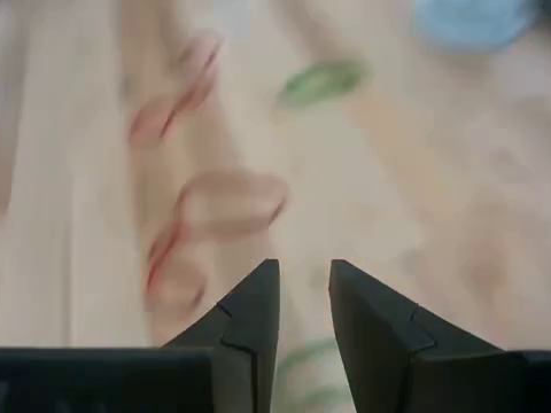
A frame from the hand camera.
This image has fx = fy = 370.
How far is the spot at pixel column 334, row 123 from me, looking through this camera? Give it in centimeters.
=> About 30.3 centimeters.
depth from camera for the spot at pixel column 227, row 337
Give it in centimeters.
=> The camera is 6.2 centimeters from the spot at pixel column 227, row 337.
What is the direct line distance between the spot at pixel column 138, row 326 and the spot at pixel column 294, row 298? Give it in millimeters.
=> My estimate is 92 millimeters.
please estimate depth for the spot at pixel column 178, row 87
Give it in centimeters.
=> Around 34.5 centimeters.
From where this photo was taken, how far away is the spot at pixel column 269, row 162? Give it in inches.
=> Roughly 11.1 inches from the viewpoint.
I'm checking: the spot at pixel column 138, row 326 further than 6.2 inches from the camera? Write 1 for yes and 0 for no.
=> 1
